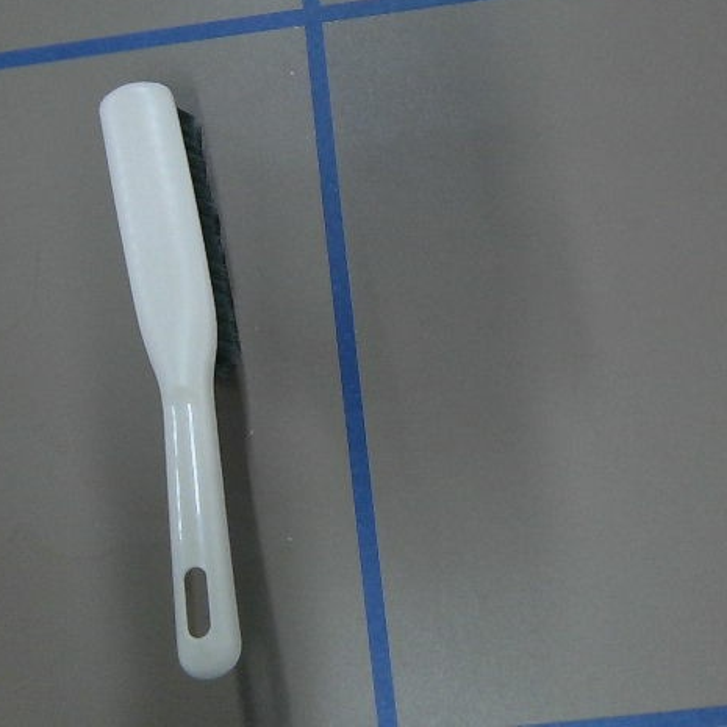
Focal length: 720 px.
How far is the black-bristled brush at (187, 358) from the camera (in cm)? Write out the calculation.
Real span ~ 27.1 cm
Edges: (148, 84), (232, 666)
Span in the image = sqrt((232 - 148)**2 + (666 - 84)**2) = 588 px
Depth = focal length * real span / span in the image = 720 * 27.1 / 588 = 33.2 cm
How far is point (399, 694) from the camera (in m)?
0.370
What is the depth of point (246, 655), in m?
0.377
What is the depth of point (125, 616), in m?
0.383
